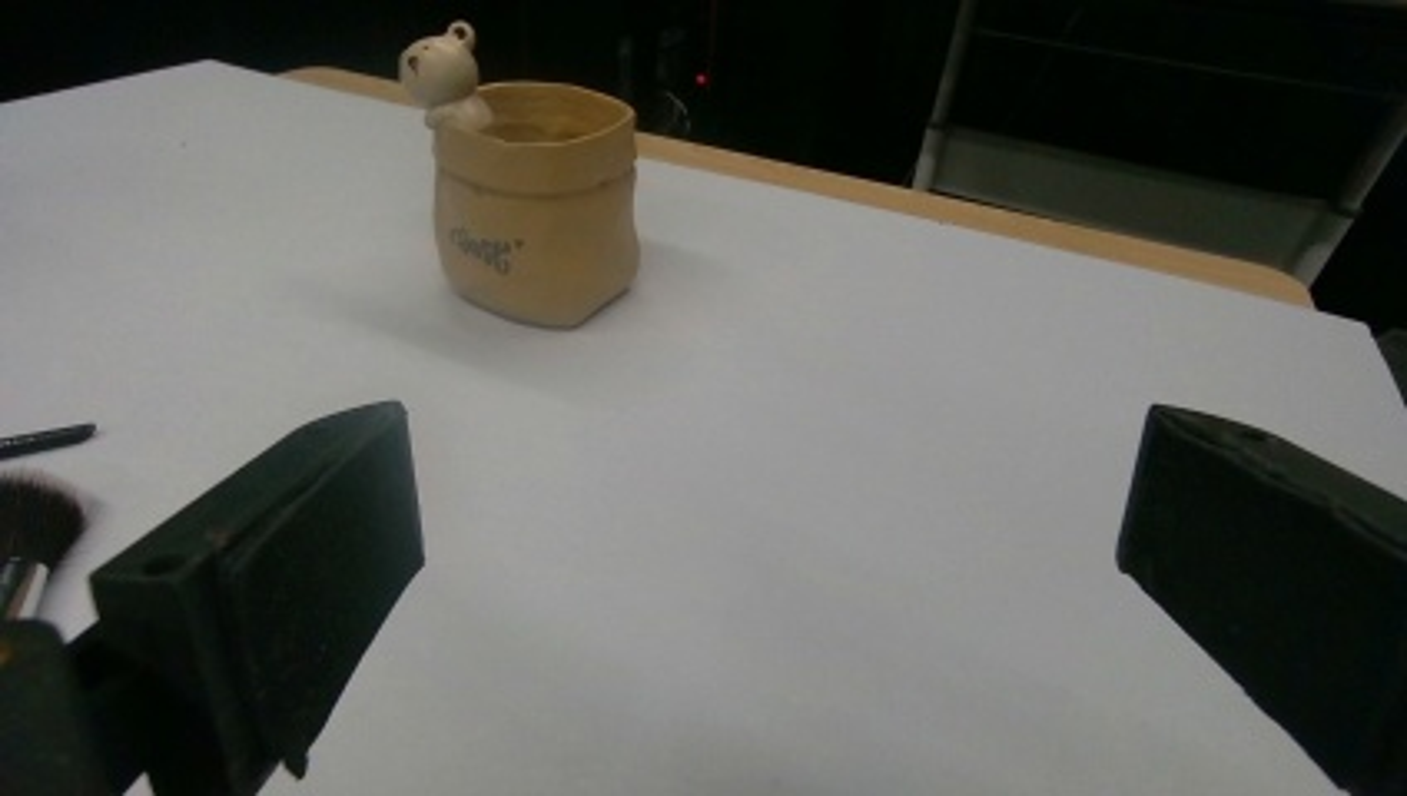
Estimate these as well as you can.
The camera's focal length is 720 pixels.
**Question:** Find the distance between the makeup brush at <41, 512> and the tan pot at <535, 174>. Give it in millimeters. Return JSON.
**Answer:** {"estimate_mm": 173}

